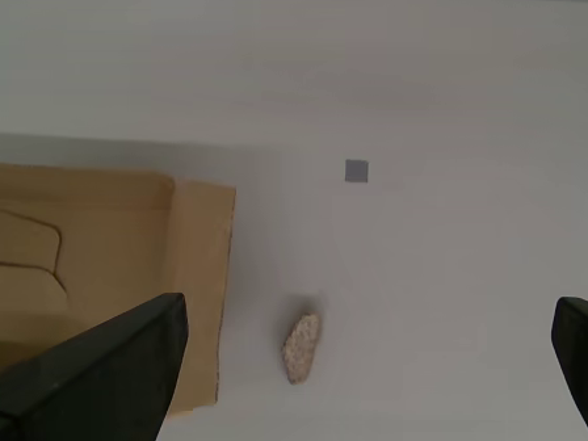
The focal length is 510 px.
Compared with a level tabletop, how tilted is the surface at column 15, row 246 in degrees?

1

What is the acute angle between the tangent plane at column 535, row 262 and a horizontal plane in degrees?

0

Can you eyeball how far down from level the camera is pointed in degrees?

74

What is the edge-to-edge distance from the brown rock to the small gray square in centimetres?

14.9

